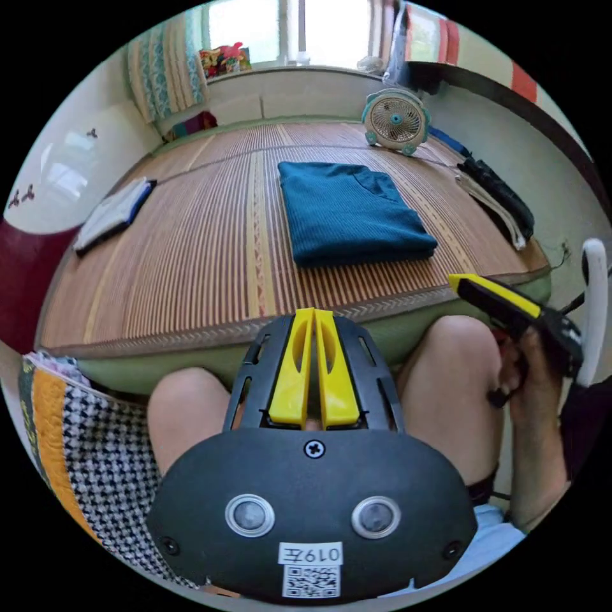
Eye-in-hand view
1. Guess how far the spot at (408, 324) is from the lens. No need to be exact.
It's roughly 35 centimetres from the lens.
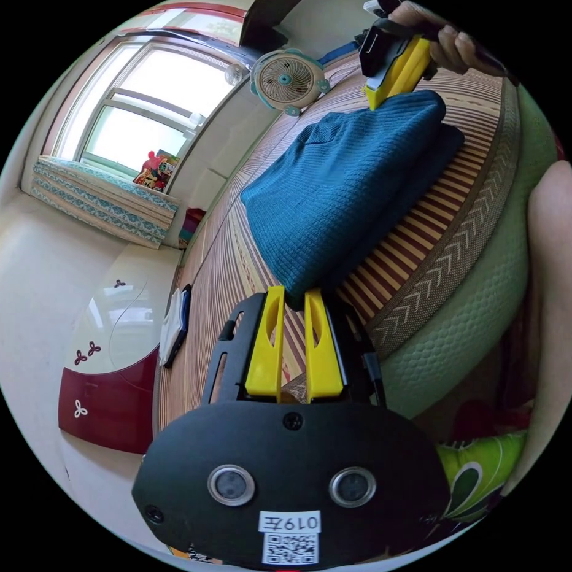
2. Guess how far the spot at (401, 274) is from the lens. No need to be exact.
It's roughly 16 centimetres from the lens.
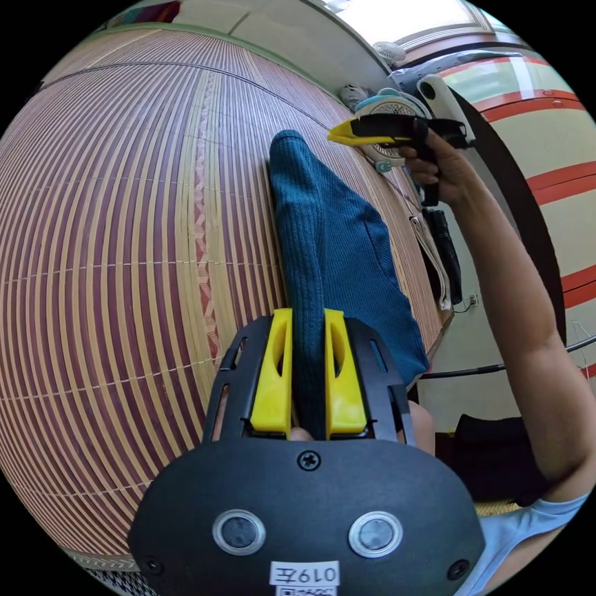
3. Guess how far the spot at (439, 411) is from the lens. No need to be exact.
It's roughly 156 centimetres from the lens.
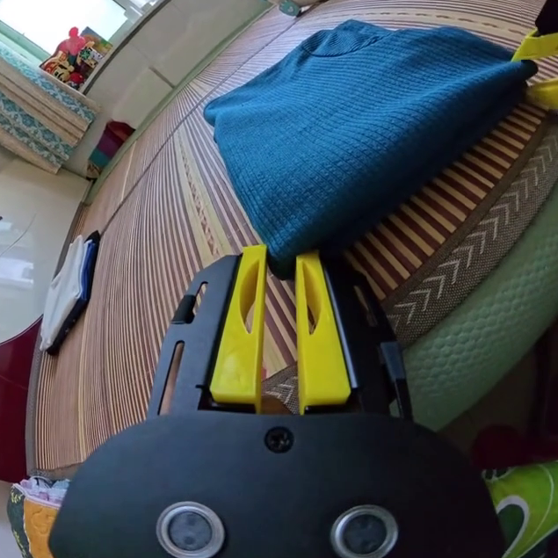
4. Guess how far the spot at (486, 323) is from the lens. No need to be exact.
It's roughly 15 centimetres from the lens.
